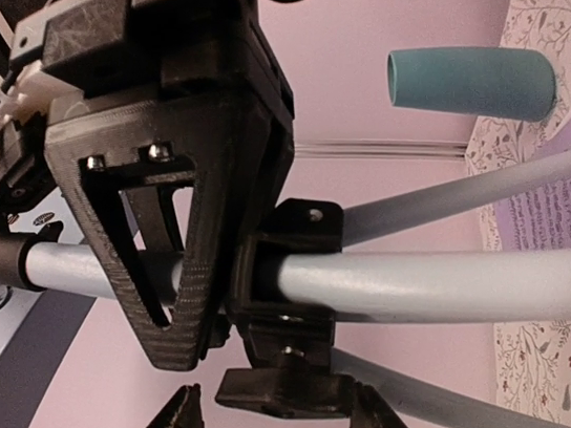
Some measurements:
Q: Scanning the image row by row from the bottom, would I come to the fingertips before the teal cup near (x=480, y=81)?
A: Yes.
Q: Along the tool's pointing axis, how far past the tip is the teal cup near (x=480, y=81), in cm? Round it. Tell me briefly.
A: 33 cm along the approach axis.
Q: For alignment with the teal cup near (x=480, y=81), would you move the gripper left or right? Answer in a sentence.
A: That's right.
